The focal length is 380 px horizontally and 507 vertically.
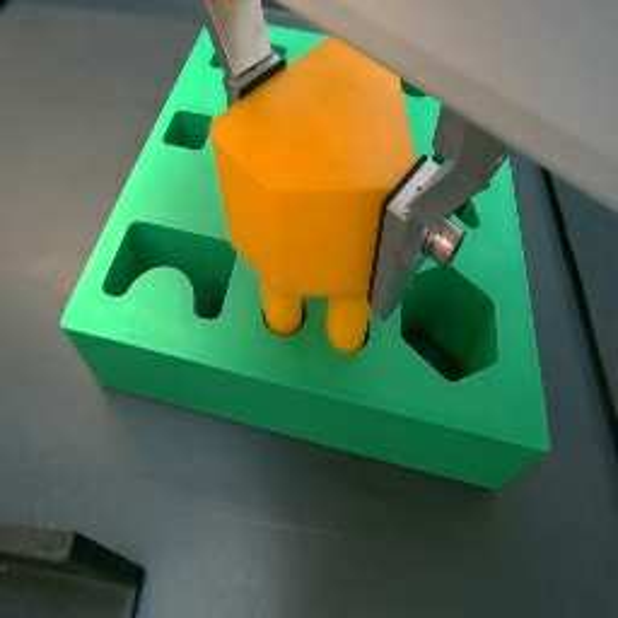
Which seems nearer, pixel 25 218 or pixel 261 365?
pixel 261 365

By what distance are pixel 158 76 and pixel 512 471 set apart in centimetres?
36.7

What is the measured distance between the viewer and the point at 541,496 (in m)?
0.20

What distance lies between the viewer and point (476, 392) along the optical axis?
173 mm

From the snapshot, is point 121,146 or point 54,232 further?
point 121,146

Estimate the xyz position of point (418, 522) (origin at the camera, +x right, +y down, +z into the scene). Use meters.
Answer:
(0.061, 0.084, 0.195)

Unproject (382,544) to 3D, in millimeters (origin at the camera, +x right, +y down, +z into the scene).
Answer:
(41, 90, 190)

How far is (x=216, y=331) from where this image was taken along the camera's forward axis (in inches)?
7.07

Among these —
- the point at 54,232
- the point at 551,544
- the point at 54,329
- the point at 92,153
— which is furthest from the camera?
the point at 92,153

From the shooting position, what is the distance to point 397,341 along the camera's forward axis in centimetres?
18.2

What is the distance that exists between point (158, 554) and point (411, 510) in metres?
0.13

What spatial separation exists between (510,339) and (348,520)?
10.7cm

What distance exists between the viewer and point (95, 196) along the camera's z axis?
11.09 inches

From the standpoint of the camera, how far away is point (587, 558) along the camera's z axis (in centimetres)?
19.2

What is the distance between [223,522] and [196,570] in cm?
2.0

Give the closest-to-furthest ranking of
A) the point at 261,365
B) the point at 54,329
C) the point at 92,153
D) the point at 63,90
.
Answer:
1. the point at 261,365
2. the point at 54,329
3. the point at 92,153
4. the point at 63,90

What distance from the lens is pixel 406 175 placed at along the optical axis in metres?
0.11

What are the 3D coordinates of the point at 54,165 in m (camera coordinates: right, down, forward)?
(-0.195, -0.085, 0.294)

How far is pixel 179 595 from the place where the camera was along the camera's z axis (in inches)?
6.96

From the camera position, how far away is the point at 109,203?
27.9 cm

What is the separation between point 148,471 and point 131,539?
1.00 inches

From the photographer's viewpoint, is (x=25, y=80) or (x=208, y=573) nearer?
(x=208, y=573)
